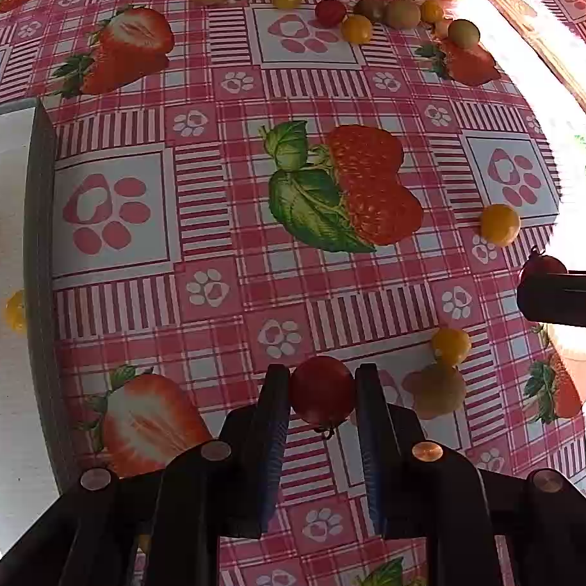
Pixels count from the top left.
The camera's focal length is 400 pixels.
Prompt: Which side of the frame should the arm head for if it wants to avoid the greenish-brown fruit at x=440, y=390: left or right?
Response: left

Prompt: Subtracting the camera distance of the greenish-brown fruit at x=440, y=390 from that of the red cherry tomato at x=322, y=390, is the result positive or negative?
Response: negative

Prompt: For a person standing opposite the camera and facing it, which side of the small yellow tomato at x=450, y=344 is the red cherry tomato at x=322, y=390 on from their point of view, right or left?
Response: right

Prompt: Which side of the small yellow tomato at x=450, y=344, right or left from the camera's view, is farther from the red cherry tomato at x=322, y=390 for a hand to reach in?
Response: right

